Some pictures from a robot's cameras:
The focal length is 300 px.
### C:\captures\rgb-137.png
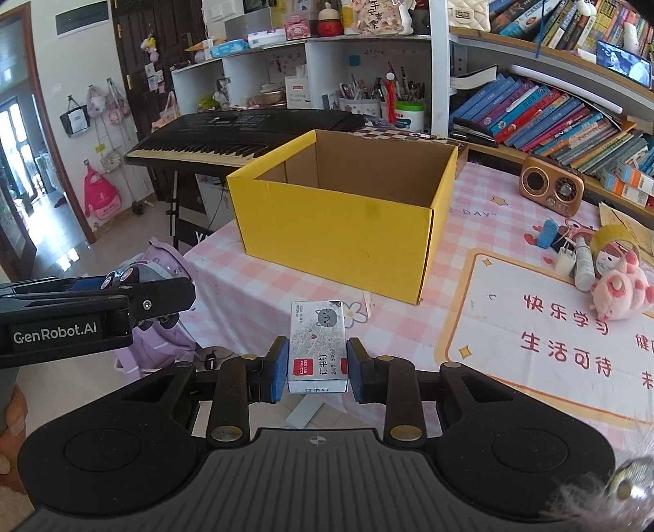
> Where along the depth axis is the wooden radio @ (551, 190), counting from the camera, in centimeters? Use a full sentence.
In camera coordinates, the wooden radio @ (551, 190) has a depth of 42.6 centimeters.
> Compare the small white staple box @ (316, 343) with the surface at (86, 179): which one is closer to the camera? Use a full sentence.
Comparing the small white staple box @ (316, 343) and the surface at (86, 179), the smaller distance from the camera belongs to the small white staple box @ (316, 343).
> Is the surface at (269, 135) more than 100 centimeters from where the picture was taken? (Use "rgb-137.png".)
no
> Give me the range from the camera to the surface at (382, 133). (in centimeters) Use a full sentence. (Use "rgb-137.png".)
Measured from the camera, the surface at (382, 133) is 66.0 centimeters away.
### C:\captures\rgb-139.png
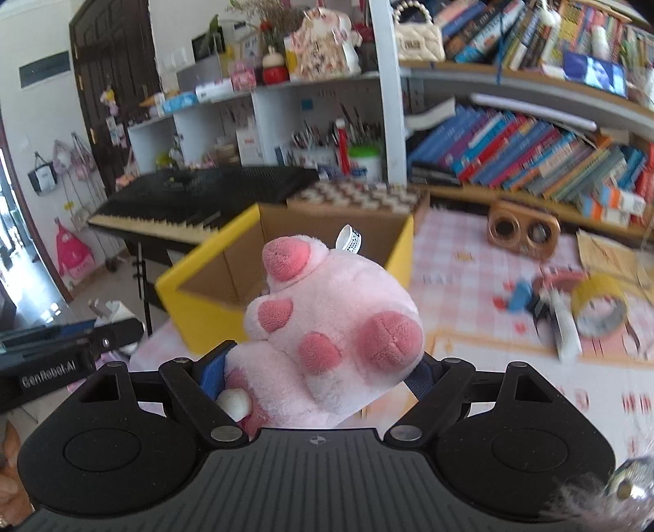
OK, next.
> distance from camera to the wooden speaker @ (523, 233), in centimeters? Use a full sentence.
The camera's distance to the wooden speaker @ (523, 233) comes out to 42.4 centimeters.
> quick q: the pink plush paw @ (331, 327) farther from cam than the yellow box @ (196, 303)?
no
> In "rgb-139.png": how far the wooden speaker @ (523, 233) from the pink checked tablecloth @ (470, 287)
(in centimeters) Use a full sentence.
distance from the wooden speaker @ (523, 233) to the pink checked tablecloth @ (470, 287) is roughly 15.1 centimeters
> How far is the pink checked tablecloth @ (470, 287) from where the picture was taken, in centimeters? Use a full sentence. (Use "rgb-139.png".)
The camera sees the pink checked tablecloth @ (470, 287) at a depth of 40.6 centimeters.
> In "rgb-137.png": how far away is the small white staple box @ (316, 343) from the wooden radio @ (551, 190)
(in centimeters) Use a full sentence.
The small white staple box @ (316, 343) lies at a distance from the wooden radio @ (551, 190) of about 55.6 centimeters.
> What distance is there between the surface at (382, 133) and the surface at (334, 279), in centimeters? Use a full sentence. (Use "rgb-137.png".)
Measured point to point, the surface at (382, 133) and the surface at (334, 279) are 47.7 centimeters apart.
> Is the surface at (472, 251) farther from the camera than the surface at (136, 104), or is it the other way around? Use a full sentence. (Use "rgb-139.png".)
Of the surface at (472, 251) and the surface at (136, 104), the one farther from the camera is the surface at (136, 104).
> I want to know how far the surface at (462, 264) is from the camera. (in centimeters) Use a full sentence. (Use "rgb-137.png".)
The distance between the lens and the surface at (462, 264) is 35.5 centimeters.
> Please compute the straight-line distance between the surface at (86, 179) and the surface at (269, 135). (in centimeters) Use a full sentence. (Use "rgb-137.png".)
The vector from the surface at (86, 179) to the surface at (269, 135) has a length of 195.8 centimeters.
